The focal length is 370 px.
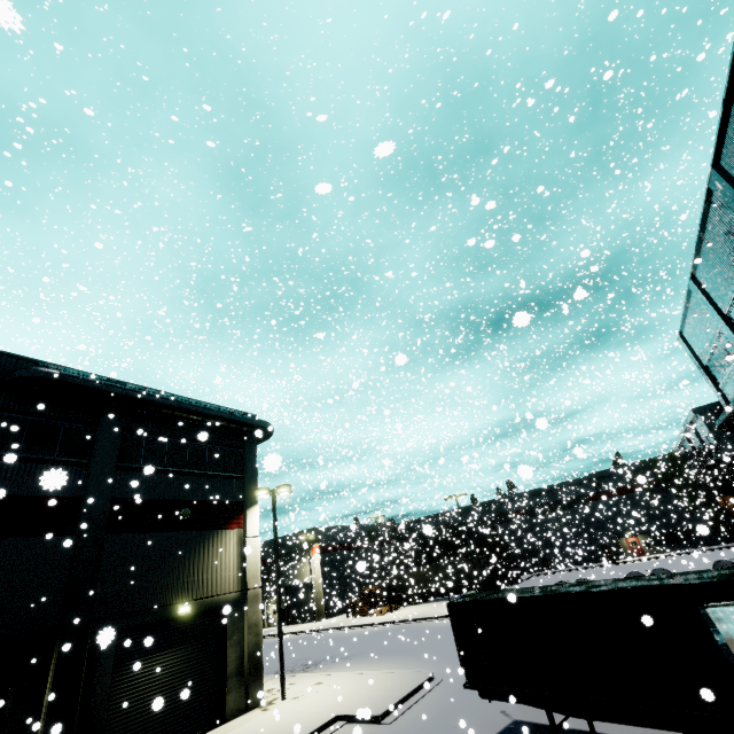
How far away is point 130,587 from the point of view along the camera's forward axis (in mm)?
15312

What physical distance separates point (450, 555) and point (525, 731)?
46.8 m

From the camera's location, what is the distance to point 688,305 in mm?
21422

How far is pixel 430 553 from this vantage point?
52219 mm

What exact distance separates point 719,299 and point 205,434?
23.0 m

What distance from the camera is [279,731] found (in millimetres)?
14023

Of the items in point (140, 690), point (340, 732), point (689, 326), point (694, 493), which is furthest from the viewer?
point (694, 493)

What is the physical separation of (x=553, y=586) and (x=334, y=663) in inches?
776

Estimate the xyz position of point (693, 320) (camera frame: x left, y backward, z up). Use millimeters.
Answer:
(-19518, -21953, 2778)

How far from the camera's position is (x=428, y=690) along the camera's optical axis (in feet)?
51.9

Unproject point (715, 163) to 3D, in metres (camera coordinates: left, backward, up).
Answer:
(-12.02, -12.67, 7.03)

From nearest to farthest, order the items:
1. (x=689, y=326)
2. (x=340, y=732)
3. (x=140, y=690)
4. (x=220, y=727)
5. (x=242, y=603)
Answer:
1. (x=340, y=732)
2. (x=140, y=690)
3. (x=220, y=727)
4. (x=242, y=603)
5. (x=689, y=326)

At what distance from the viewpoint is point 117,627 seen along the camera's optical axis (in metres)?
14.5

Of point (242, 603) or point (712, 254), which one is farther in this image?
point (242, 603)

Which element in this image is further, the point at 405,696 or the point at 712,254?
the point at 712,254

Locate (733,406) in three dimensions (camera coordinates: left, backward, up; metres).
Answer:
(-18.56, -18.59, -2.00)

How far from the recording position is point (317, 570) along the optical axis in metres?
48.8

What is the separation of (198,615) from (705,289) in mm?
29439

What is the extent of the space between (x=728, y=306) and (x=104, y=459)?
29171mm

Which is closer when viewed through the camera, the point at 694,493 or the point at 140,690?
the point at 140,690

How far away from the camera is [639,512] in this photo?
48.8m

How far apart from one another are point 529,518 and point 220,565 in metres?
50.8

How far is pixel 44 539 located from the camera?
13.8 m
